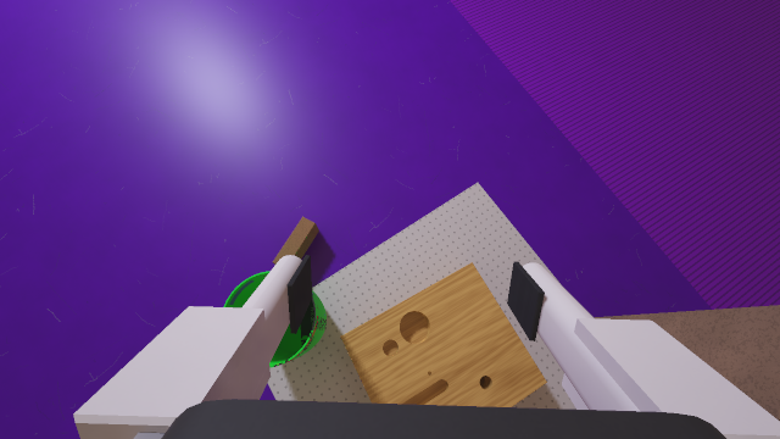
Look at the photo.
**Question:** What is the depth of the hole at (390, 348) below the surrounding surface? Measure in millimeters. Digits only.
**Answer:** 8

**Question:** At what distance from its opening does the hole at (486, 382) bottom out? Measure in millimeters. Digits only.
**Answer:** 28

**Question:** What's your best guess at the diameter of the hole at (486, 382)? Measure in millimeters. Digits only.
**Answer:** 14

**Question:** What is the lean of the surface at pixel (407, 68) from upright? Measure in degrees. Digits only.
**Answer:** 90

